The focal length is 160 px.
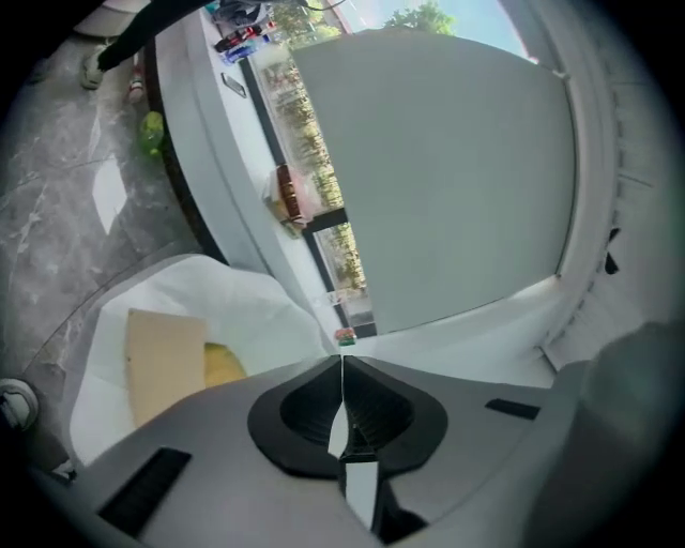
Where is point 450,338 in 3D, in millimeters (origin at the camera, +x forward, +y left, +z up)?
(943, -734, -436)

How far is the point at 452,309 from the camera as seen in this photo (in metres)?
1.04

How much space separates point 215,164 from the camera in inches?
16.54

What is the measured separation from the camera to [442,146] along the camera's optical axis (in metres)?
0.53

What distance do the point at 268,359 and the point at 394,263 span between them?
0.74m

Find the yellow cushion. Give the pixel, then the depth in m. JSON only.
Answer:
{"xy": [222, 366], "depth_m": 0.340}

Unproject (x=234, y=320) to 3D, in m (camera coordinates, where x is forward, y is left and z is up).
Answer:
(0.410, 0.312, -0.132)

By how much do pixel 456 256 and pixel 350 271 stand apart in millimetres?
649

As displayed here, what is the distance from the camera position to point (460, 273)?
0.88 m

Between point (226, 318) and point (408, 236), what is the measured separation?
2.680ft

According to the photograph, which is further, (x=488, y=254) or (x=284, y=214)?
(x=488, y=254)

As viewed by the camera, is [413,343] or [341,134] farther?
[413,343]

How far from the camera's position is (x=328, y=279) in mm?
936

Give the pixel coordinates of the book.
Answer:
(163,360)

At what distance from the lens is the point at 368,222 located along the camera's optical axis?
0.73 metres

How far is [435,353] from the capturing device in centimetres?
95.0

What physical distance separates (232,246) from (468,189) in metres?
1.11

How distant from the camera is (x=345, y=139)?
54.2 cm

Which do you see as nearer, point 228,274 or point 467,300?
point 228,274
